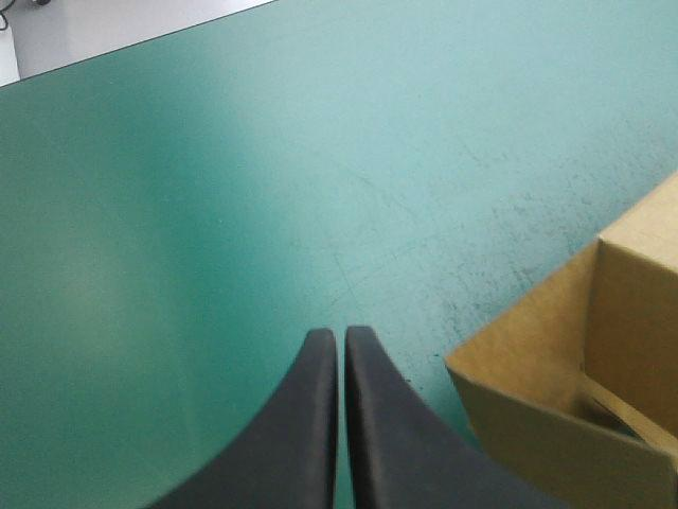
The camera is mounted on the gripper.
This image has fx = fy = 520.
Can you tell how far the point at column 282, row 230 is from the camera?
About 17.9 inches.
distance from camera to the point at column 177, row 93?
About 20.5 inches.
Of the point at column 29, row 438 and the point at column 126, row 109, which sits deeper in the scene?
The point at column 126, row 109.
